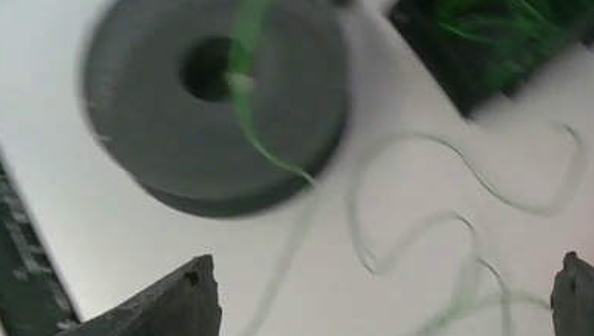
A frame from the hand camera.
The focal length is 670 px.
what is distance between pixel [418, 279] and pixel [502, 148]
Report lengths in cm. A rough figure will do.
13 cm.
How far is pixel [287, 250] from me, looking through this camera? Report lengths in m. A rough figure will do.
0.52 m.
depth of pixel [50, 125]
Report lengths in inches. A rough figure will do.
23 in.
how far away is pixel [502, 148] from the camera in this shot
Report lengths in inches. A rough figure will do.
21 in.
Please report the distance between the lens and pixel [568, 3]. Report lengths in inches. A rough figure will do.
20 in.
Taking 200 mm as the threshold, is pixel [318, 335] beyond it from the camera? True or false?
True.
